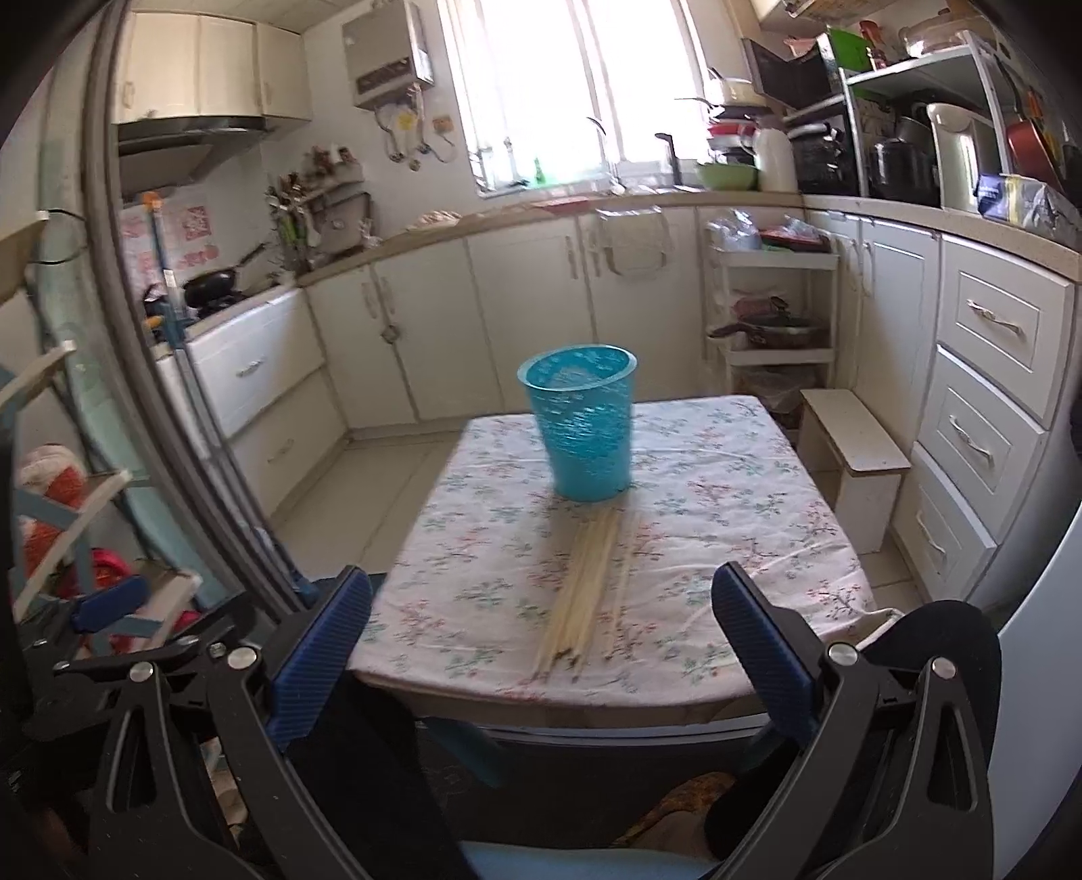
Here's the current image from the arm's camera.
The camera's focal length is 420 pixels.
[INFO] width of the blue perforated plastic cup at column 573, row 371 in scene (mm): 105
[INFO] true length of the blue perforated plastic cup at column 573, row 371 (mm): 195
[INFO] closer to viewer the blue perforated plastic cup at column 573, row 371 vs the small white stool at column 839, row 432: blue perforated plastic cup
